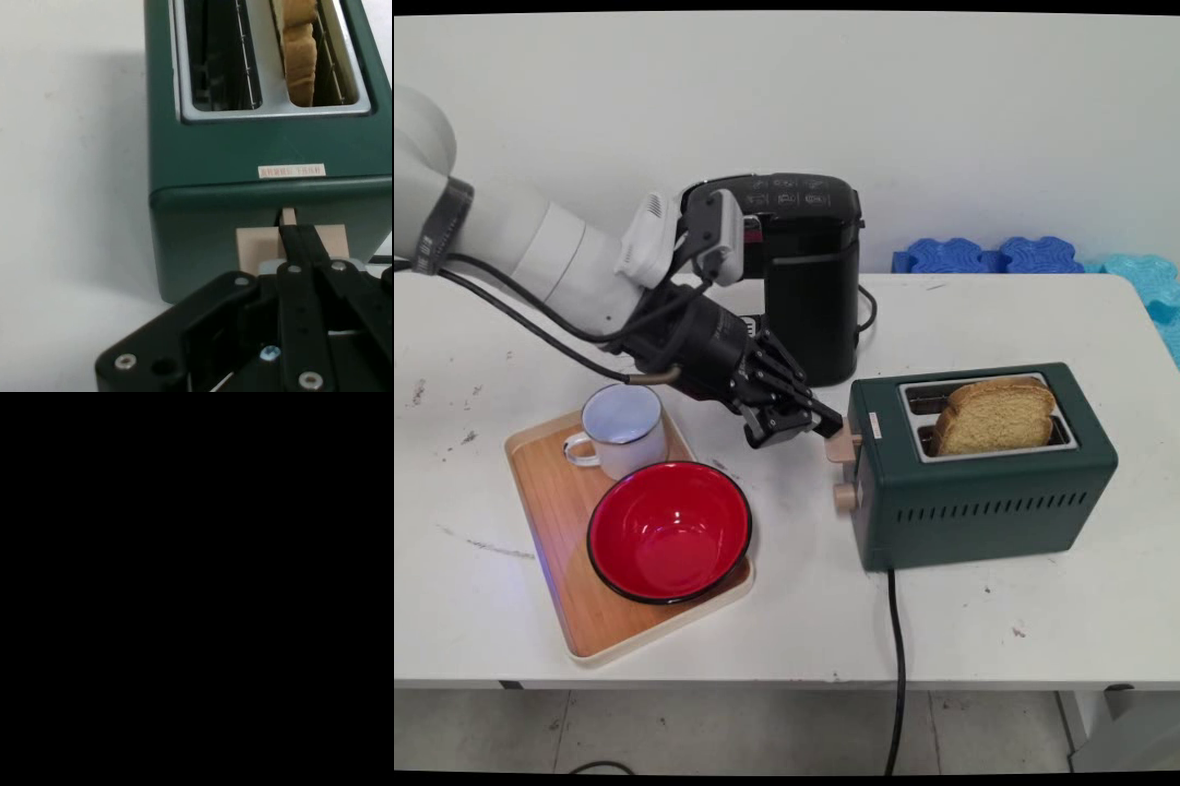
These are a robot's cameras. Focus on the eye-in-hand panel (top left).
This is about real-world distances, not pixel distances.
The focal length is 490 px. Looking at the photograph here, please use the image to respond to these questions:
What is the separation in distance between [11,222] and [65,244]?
0.151 feet

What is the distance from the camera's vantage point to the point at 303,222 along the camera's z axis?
0.770ft

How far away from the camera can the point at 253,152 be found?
0.733ft

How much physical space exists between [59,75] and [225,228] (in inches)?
11.28

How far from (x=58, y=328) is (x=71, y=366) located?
2.7 centimetres

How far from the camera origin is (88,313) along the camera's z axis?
1.142ft

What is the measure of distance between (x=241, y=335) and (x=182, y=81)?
0.144 metres

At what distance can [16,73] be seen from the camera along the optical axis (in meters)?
0.456

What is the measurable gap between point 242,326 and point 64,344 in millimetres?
232

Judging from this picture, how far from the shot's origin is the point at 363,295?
126 millimetres

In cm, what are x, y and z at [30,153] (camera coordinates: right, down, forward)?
(-13.5, -3.4, 41.3)

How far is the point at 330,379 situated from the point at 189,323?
0.042 metres

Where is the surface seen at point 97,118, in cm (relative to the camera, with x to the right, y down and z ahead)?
(-8.5, -6.7, 43.2)

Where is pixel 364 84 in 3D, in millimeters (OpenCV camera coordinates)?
(85, -56, 246)

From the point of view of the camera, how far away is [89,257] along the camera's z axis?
36.8cm

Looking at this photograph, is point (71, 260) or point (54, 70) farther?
point (54, 70)

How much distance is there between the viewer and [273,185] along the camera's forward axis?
8.50 inches

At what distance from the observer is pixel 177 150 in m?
0.224

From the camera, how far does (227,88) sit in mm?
347

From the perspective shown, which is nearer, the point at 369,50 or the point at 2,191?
the point at 369,50

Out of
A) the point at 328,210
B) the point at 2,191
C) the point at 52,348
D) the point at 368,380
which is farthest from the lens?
the point at 2,191

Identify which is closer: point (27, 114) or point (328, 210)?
point (328, 210)

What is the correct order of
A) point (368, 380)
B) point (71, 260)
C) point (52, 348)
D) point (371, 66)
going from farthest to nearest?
point (71, 260) → point (52, 348) → point (371, 66) → point (368, 380)
